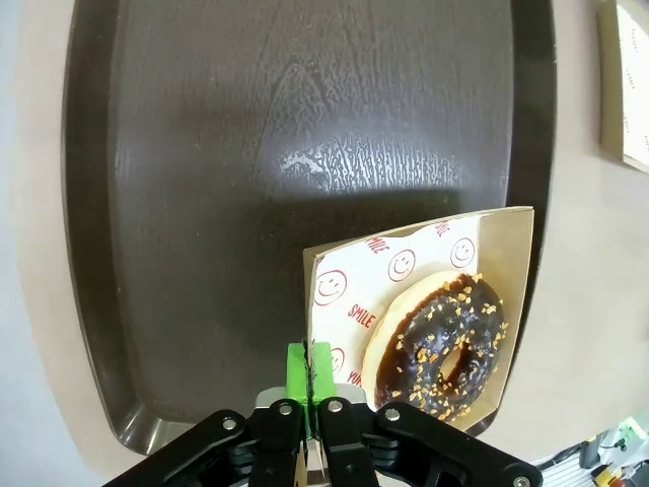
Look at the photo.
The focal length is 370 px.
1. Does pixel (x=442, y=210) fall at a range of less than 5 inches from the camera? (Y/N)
N.
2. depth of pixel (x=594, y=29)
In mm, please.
It's roughly 203 millimetres from the lens.
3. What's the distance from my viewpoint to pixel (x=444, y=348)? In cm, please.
Roughly 18.4 centimetres.
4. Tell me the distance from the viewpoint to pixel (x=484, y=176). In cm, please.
Close to 21.6 centimetres.
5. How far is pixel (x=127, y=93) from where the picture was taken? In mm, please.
The depth is 177 millimetres.
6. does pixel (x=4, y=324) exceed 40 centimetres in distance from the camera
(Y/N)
N.
